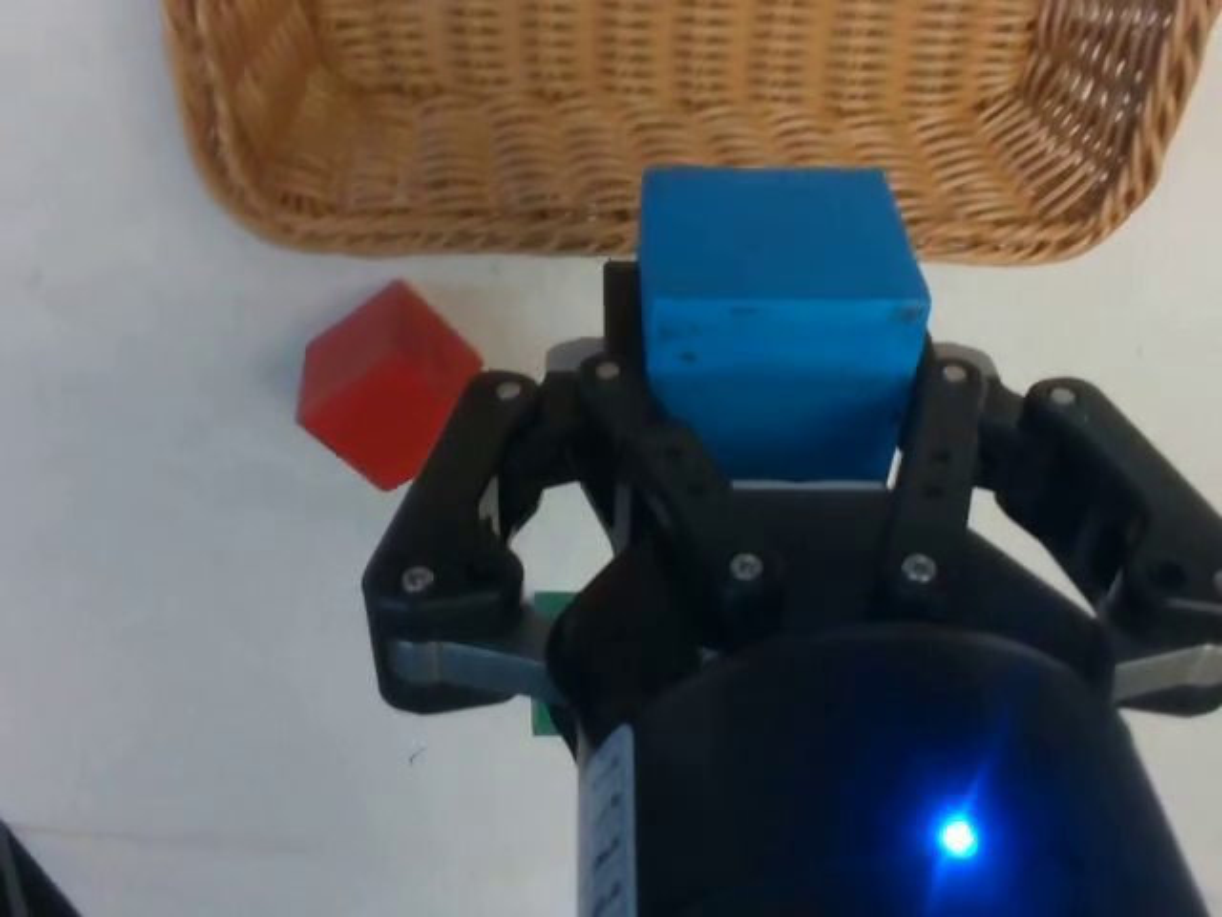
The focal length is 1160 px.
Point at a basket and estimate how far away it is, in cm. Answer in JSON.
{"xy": [270, 172], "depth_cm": 35.4}
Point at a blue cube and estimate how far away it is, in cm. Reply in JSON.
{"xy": [778, 314], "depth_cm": 17.4}
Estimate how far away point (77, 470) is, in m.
0.489
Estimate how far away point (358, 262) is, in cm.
43.8
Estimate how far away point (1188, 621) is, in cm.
14.8
